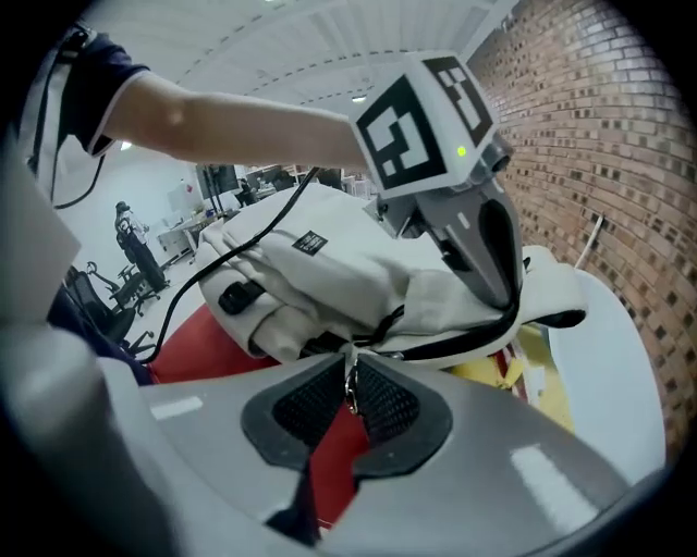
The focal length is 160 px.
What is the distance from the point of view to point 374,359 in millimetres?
92

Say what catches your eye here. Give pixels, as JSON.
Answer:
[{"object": "bag", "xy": [328, 272]}]

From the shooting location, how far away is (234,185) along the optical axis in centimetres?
198.5

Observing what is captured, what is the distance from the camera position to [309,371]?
0.256ft

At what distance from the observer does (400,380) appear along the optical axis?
0.068 metres

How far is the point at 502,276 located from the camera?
0.357ft

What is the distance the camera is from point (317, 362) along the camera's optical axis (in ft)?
0.291

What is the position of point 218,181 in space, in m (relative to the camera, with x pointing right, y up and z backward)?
(-2.107, 1.440, -1.935)

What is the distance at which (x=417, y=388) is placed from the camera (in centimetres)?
6.1

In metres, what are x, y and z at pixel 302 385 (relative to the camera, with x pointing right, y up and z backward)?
(-0.024, -0.053, -0.066)

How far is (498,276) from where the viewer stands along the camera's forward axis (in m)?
0.110
